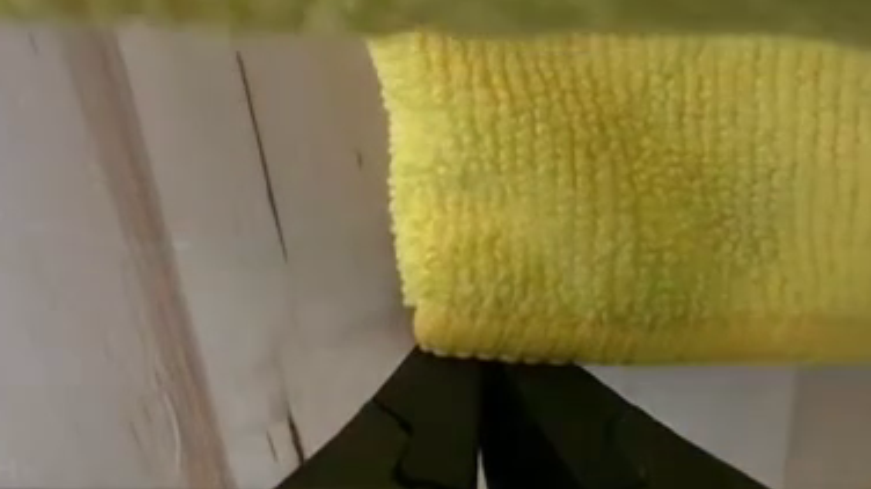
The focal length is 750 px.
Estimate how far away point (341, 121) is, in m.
0.083
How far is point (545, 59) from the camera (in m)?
0.078
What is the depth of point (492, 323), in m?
0.085
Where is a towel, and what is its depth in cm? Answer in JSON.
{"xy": [684, 198], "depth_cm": 8.1}
